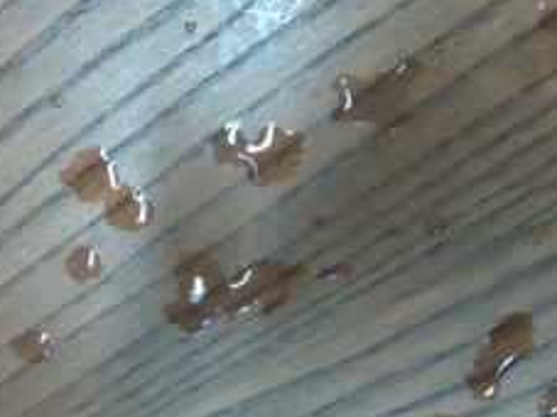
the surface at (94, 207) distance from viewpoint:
19.2 centimeters
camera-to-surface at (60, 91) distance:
18.6 centimeters
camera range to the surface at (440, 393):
19.5 centimeters
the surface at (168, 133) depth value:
18.7 centimeters
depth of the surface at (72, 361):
20.0 centimeters
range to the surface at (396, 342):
19.3 centimeters
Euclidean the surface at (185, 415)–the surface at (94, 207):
5.8 centimeters
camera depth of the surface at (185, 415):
20.1 centimeters
